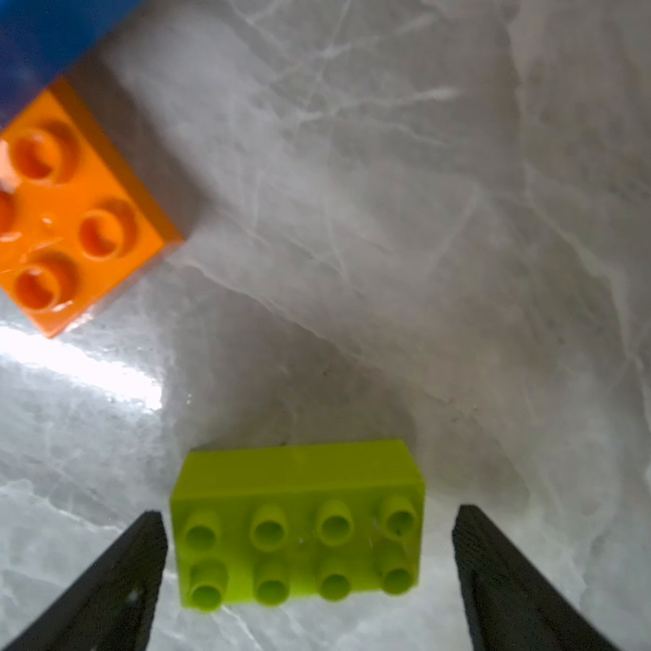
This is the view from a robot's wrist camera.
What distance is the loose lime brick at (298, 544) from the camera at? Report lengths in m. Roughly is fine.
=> approximately 0.09 m
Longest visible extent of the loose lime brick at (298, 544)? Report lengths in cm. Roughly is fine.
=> approximately 6 cm
